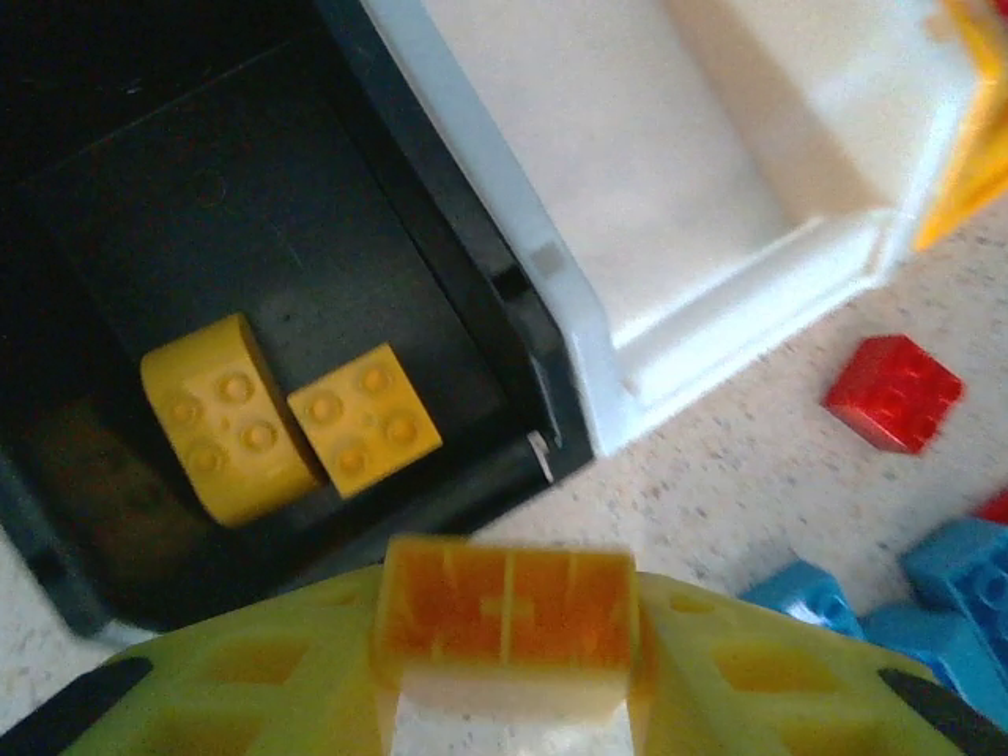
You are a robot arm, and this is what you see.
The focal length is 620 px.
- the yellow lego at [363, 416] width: 0.031 m
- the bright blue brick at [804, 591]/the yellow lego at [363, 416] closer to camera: the yellow lego
